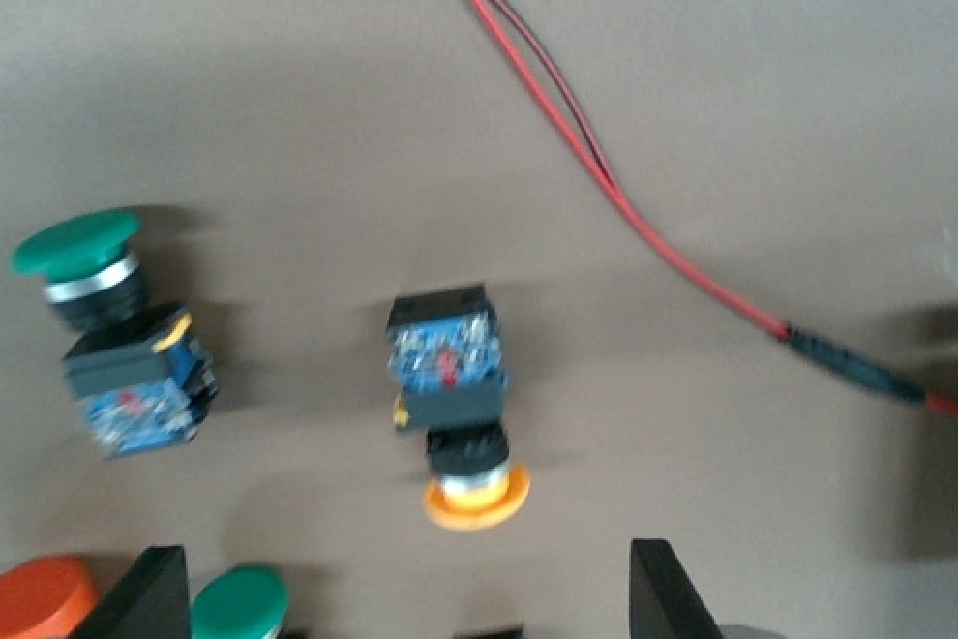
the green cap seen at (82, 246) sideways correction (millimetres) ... 106 left
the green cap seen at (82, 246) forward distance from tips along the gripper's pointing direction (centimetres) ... 7
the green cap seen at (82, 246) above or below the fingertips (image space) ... above
